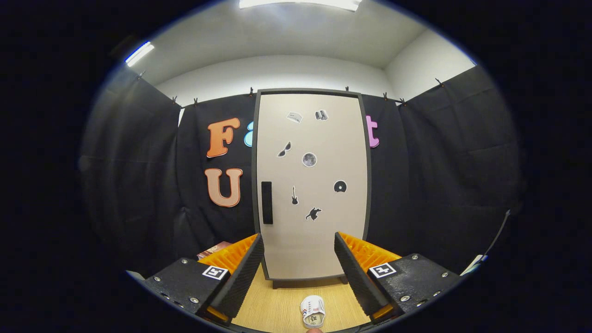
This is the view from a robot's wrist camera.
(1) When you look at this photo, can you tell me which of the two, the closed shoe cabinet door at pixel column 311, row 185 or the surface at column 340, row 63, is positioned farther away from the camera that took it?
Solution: The surface at column 340, row 63.
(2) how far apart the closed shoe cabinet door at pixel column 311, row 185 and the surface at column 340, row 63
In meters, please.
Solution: 1.878m.
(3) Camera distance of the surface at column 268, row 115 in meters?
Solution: 0.445m.
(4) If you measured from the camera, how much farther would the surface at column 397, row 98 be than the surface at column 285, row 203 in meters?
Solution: 0.590m.
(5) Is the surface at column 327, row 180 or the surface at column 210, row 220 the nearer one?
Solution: The surface at column 327, row 180.
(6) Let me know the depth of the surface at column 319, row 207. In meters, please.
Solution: 0.443m.
